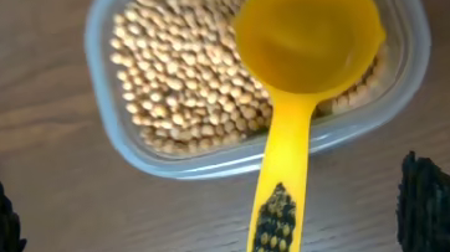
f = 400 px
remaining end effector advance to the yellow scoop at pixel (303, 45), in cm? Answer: Depth-wise, along the approach, the yellow scoop at pixel (303, 45) lies in front of the fingers by 11.1 cm.
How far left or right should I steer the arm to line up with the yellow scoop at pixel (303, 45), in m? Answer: Seen from the wrist camera, the yellow scoop at pixel (303, 45) is offset from the fingertips by 0.053 m to the right.
